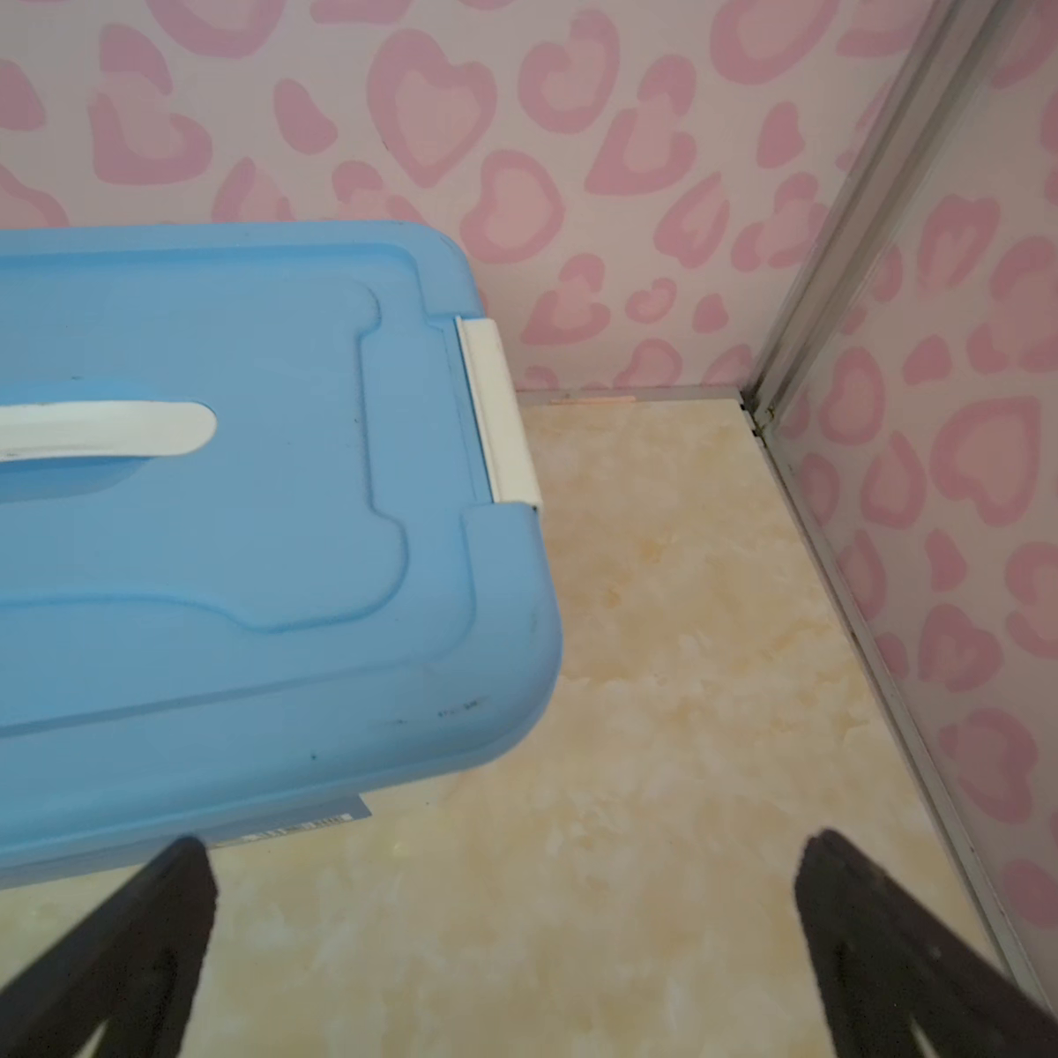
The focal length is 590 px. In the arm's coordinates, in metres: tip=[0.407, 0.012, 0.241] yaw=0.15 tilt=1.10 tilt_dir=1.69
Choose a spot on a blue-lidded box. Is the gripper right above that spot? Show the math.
Blue-lidded box: at (74, 550)
Spot straight below the gripper: (469, 954)
Offset right in the image ~ -0.125 m
Offset up in the image ~ 0.089 m
Image right, in the arm's axes = (cos(yaw), sin(yaw)) = (cos(0.15), sin(0.15)) = (0.989, 0.149)
Image up, in the arm's axes = (-sin(yaw), cos(yaw)) = (-0.149, 0.989)
Move = offset right * image right + offset up * image up = -0.125 * (0.989, 0.149) + 0.089 * (-0.149, 0.989) = (-0.137, 0.069) m
New position = tip + move = (0.407, 0.012) + (-0.137, 0.069) = (0.270, 0.081) m
Distance to move = sqrt((-0.137)**2 + 0.069**2) = 0.153 m
Lined up (within 0.02 m)? 0.153 >= 0.02, so no
